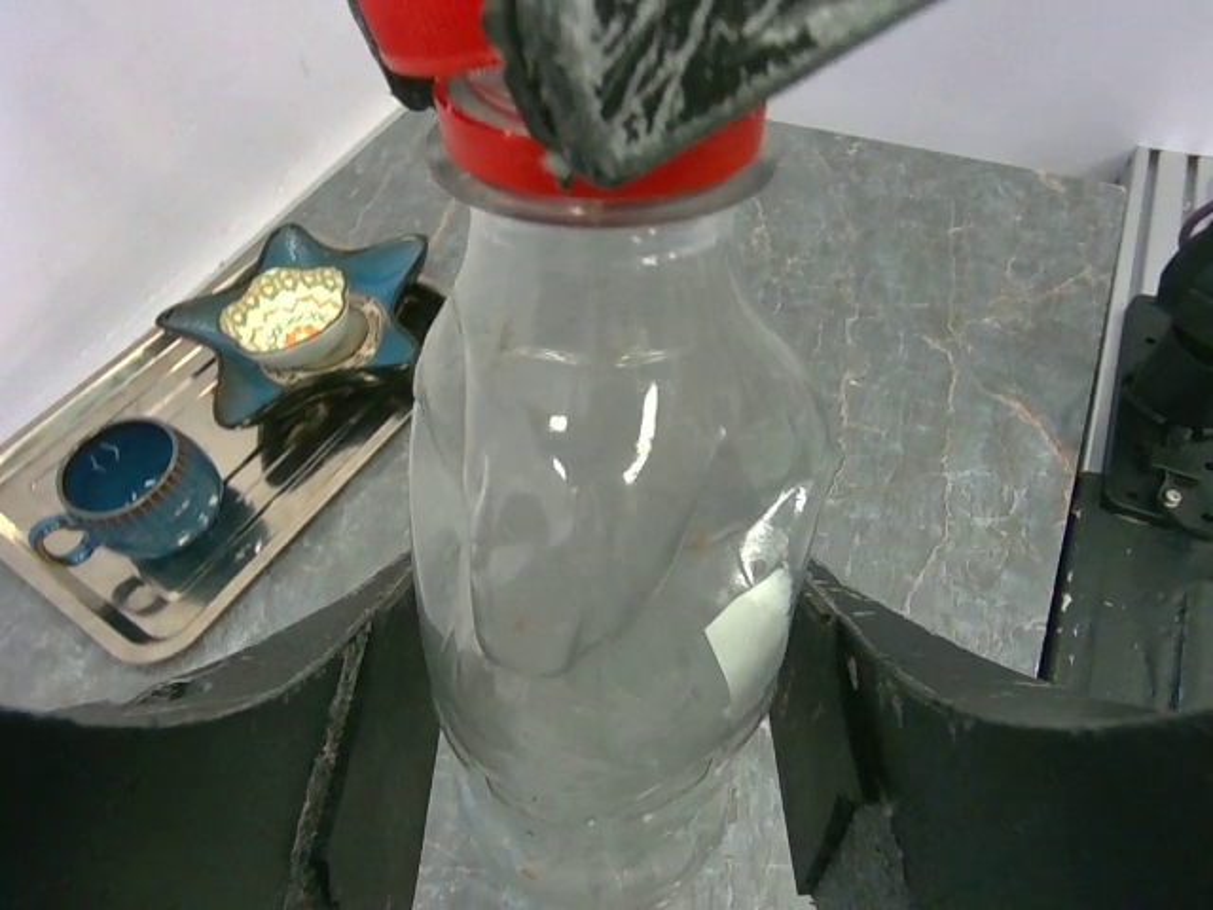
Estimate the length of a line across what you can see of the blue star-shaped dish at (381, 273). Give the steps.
True size ≈ 16.9 cm
Opposite edges: (206, 346), (419, 271)
Size in the image = √((419 - 206)² + (346 - 271)²) = 226 px
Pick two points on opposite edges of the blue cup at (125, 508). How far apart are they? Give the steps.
True size ≈ 8.9 cm
Opposite edges: (117, 422), (130, 556)
Size in the image = √((130 - 117)² + (556 - 422)²) = 135 px
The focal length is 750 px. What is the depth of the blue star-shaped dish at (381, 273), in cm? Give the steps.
Distance from the camera = focal length · true size / size in the image = 750 · 16.9 / 226 = 56.1 cm
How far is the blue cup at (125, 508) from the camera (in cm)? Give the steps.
Distance from the camera = focal length · true size / size in the image = 750 · 8.9 / 135 = 49.4 cm
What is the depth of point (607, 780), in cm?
10.2
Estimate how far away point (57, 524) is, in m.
0.443
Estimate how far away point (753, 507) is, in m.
0.091
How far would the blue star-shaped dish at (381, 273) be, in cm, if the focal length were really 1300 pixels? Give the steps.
Distance from the camera = focal length · true size / size in the image = 1300 · 16.9 / 226 = 97.2 cm
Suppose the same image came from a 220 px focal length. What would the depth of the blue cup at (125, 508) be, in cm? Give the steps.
Distance from the camera = focal length · true size / size in the image = 220 · 8.9 / 135 = 14.5 cm
